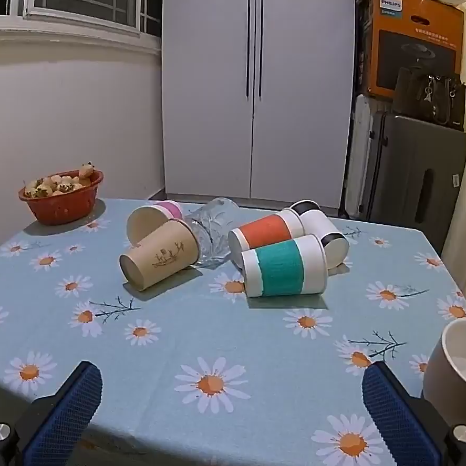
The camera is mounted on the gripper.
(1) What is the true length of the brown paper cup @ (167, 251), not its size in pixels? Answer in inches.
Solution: About 4.0 inches
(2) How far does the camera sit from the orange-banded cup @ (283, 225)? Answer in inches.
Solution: About 16.6 inches
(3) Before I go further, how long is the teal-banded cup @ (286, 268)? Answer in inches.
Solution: About 3.7 inches
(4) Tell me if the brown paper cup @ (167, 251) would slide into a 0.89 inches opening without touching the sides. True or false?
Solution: False
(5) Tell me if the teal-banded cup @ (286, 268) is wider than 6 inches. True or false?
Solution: False
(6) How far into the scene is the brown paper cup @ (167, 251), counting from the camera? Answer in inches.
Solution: About 15.2 inches
